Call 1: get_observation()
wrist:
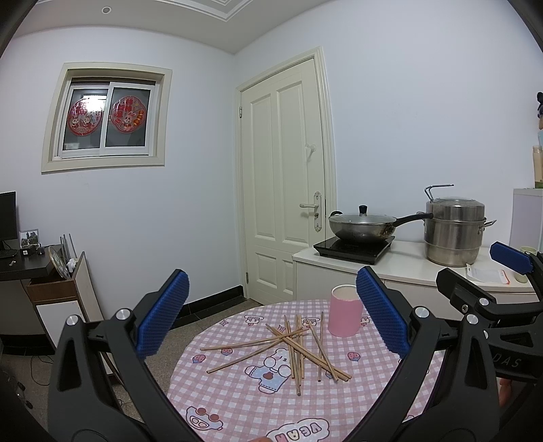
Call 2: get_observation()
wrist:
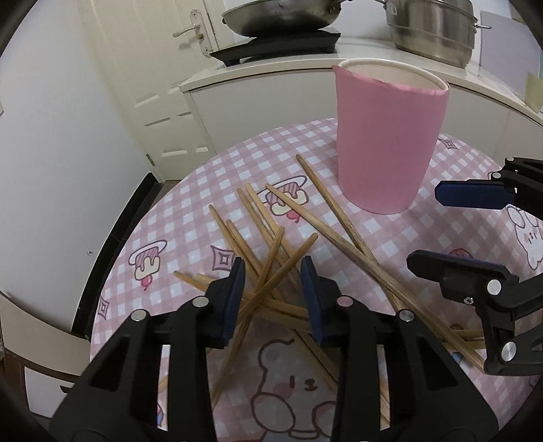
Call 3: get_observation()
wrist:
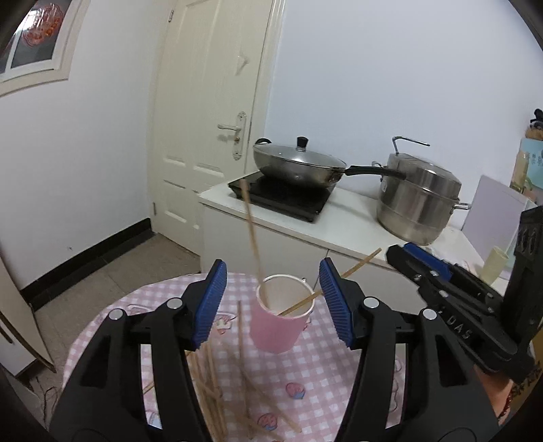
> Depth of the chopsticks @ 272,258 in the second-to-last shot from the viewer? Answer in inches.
5.9 inches.
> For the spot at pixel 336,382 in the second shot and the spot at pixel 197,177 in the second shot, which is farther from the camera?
the spot at pixel 197,177 in the second shot
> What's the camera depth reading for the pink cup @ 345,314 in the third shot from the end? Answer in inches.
Looks like 16.0 inches.
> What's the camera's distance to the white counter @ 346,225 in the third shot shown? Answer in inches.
It's about 23.0 inches away.
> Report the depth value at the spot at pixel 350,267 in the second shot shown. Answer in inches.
5.5 inches.
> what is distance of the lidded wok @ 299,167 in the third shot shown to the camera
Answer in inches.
Around 22.2 inches.
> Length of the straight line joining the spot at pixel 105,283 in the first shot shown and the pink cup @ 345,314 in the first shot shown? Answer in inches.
I'd say 61.7 inches.
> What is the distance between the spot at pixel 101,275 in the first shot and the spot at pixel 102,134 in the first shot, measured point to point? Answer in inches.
Around 41.0 inches, point to point.
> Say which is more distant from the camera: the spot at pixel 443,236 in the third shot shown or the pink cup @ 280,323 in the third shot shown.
That would be the spot at pixel 443,236 in the third shot shown.
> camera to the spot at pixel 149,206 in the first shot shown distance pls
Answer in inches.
Roughly 54.0 inches.
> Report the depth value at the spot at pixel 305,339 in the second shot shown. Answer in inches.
The spot at pixel 305,339 in the second shot shown sits about 4.4 inches away.
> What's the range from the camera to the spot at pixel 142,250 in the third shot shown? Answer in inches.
The spot at pixel 142,250 in the third shot shown sits about 54.5 inches away.
